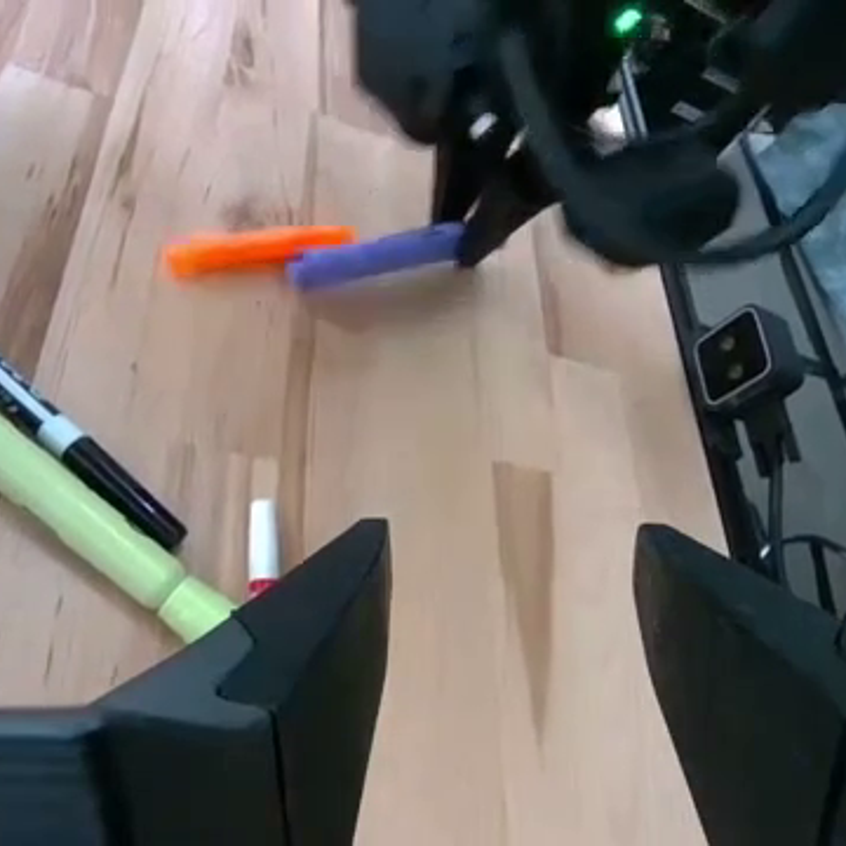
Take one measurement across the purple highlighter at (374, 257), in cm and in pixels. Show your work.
Physical size ≈ 8.1 cm
Opposite edges: (288, 275), (458, 240)
Size in the image = √((458 − 288)² + (275 − 240)²) = 174 px
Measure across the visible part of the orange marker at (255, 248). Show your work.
Physical size ≈ 8.7 cm
Opposite edges: (165, 260), (354, 235)
Size in the image = √((354 − 165)² + (260 − 235)²) = 191 px
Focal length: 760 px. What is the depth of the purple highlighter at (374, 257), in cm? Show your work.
Distance from the camera = focal length × physical size ÷ size in the image = 760 × 8.1 ÷ 174 = 35.4 cm
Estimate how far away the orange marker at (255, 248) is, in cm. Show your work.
Distance from the camera = focal length × physical size ÷ size in the image = 760 × 8.7 ÷ 191 = 34.6 cm
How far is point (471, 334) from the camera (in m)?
0.37
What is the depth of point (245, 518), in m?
0.27
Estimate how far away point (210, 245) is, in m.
0.32
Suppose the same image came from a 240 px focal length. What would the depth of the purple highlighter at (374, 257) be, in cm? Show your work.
Distance from the camera = focal length × physical size ÷ size in the image = 240 × 8.1 ÷ 174 = 11.2 cm
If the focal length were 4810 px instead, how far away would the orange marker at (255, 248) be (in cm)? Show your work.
Distance from the camera = focal length × physical size ÷ size in the image = 4810 × 8.7 ÷ 191 = 219.1 cm
